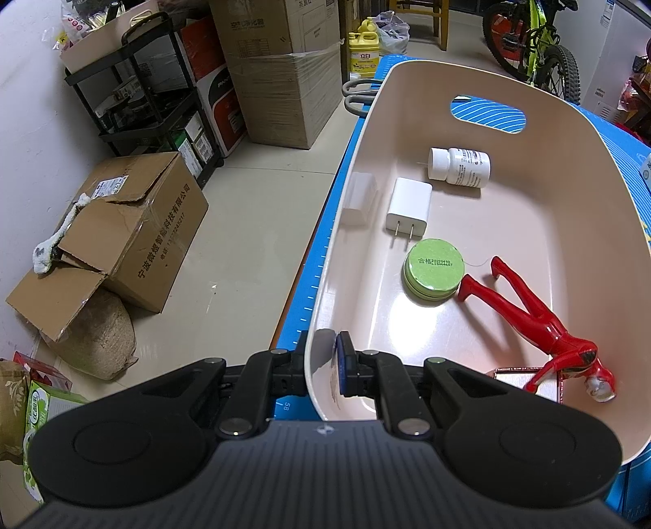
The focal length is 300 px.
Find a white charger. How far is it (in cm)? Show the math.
Pixel: (409, 207)
Edges: (389, 203), (428, 212)
Apparent size = sqrt((428 - 389)^2 + (212 - 203)^2) = 40 px
Real size: about 3.4 cm
Depth = focal length * real size / apparent size = 300 * 3.4 / 40 = 25.5 cm
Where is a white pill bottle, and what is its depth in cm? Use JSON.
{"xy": [459, 167], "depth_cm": 26.3}
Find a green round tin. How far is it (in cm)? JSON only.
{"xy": [433, 269], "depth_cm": 22.4}
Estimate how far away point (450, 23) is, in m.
1.745
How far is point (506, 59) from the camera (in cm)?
131.4
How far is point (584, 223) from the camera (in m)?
0.194
